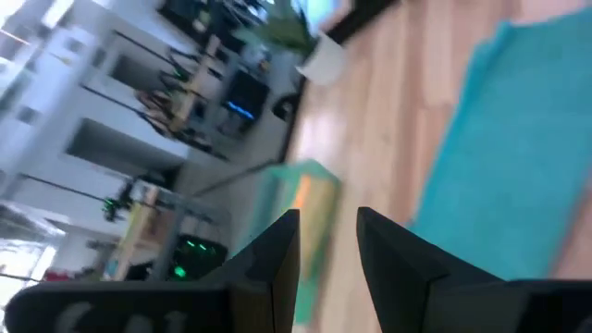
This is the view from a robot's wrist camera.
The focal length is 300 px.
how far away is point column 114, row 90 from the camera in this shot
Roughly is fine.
~13 ft
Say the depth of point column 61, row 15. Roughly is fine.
~12 ft
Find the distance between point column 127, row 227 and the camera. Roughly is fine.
~9 ft
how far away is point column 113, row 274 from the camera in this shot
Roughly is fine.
~8 ft
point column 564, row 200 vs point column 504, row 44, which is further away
point column 504, row 44
